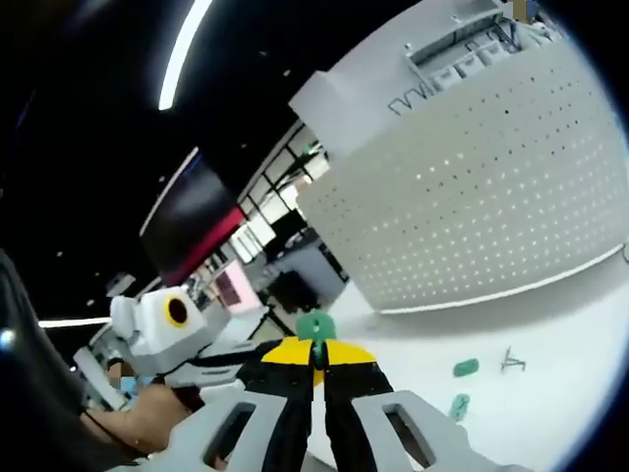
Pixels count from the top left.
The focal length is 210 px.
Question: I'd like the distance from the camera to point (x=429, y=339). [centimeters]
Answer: About 34.1 centimeters.

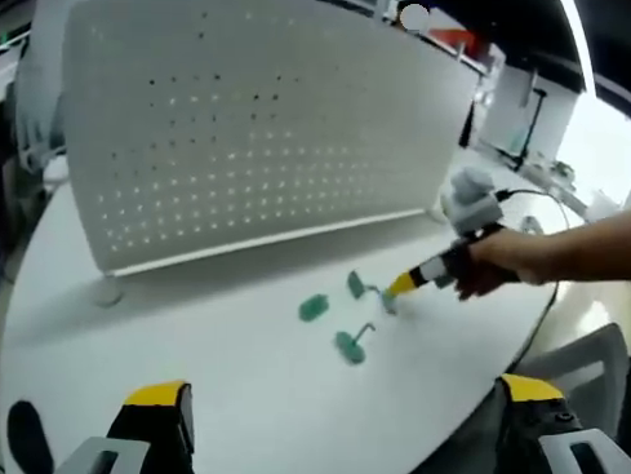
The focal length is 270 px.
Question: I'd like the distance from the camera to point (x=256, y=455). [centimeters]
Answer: About 18.8 centimeters.

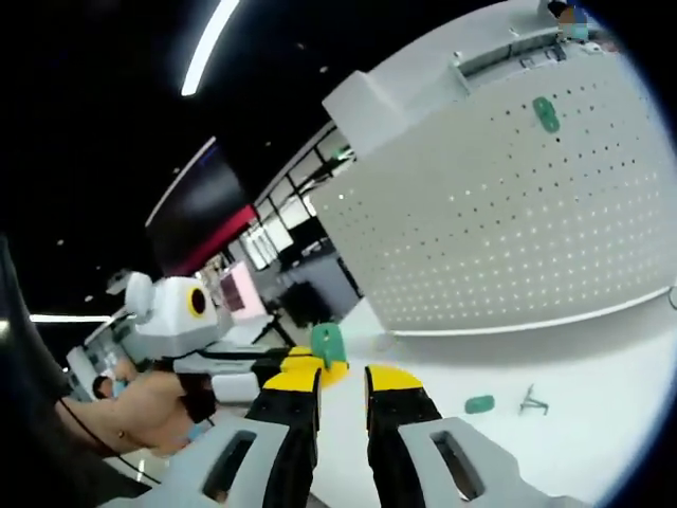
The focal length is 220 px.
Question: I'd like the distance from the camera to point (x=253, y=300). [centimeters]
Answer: About 78.3 centimeters.

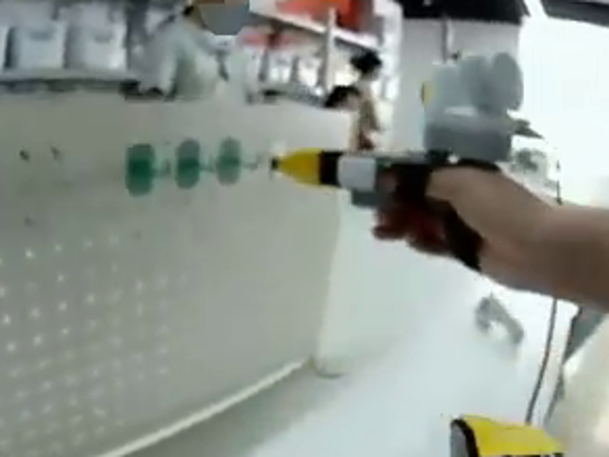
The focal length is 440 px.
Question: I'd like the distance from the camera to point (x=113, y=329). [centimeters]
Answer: About 36.9 centimeters.

